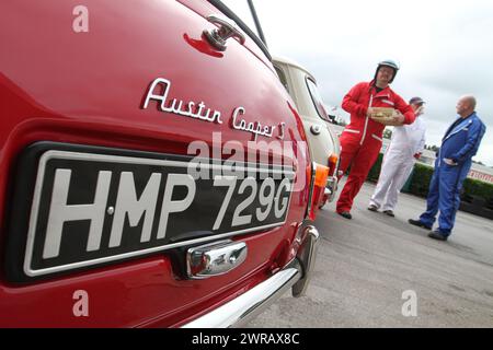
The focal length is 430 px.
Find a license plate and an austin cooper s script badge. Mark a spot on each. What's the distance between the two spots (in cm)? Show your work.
License plate: pixel (144, 207), depth ≈ 57.9 cm
Austin cooper s script badge: pixel (205, 112), depth ≈ 61.5 cm
Gap across the image ≈ 15.7 cm
Depth gap = 61.5 - 57.9 = 3.6 cm
Distance = sqrt(gap across the image^2 + depth gap^2) = sqrt(15.7^2 + 3.6^2) = 16.1 cm
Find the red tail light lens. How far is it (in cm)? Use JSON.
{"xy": [317, 188], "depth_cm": 108.3}
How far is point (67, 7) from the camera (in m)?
0.510
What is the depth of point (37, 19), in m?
0.497
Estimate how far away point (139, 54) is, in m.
0.554
